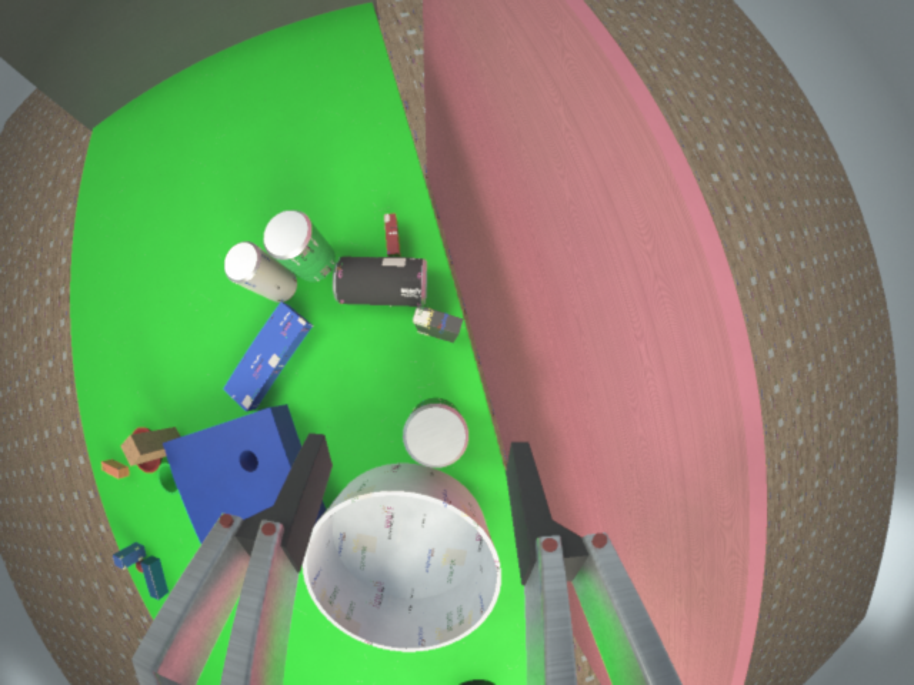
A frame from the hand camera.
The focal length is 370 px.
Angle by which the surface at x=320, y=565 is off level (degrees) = 90°
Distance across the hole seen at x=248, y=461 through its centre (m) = 0.032 metres
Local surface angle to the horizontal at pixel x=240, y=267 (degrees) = 0°
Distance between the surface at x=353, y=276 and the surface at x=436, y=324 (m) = 0.140 metres
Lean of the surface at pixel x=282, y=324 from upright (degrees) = 90°
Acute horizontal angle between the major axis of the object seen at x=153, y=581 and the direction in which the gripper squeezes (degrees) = 89°
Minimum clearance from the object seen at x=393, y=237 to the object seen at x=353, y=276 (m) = 0.007 metres
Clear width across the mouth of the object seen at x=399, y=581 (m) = 0.228 metres
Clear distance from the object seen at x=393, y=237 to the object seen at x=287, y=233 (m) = 0.081 metres
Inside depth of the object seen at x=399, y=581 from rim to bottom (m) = 0.126 metres
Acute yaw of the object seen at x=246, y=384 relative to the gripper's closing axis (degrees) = 55°
